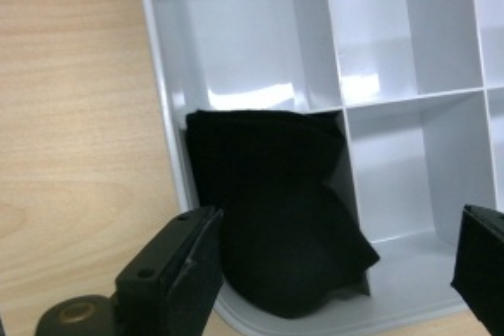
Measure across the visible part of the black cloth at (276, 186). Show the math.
Physical size ≈ 7.6 cm
Opposite edges: (254, 111), (312, 310)
Size in the image = √((312 - 254)² + (310 - 111)²) = 207 px
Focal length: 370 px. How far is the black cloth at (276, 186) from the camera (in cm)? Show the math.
Depth = focal length × physical size / size in the image = 370 × 7.6 / 207 = 13.6 cm
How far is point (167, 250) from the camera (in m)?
0.074
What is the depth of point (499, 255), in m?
0.081
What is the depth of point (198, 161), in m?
0.128
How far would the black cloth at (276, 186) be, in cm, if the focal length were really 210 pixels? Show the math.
Depth = focal length × physical size / size in the image = 210 × 7.6 / 207 = 7.7 cm
